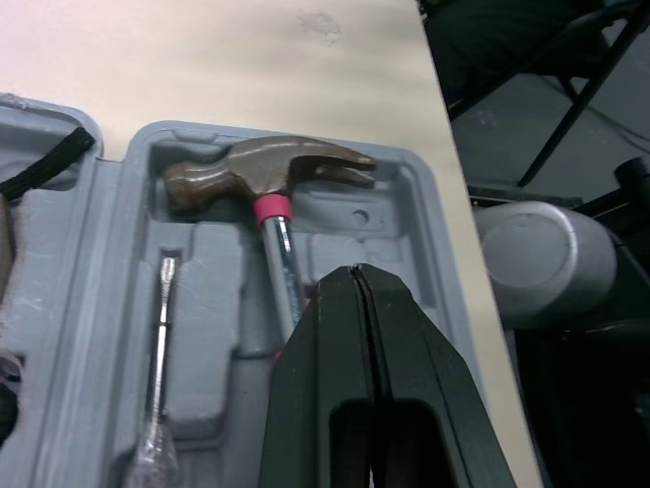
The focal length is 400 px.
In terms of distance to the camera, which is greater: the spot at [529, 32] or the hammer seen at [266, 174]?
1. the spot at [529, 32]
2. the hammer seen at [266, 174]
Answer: 1
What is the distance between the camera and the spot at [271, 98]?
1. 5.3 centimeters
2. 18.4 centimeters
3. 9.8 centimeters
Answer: 2
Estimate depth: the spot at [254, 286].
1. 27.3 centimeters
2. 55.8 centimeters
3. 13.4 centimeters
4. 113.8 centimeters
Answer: 3
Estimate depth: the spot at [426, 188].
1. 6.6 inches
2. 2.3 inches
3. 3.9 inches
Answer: 1
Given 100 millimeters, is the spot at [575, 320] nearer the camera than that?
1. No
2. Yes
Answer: 1
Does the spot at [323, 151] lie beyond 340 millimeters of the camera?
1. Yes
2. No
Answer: 2
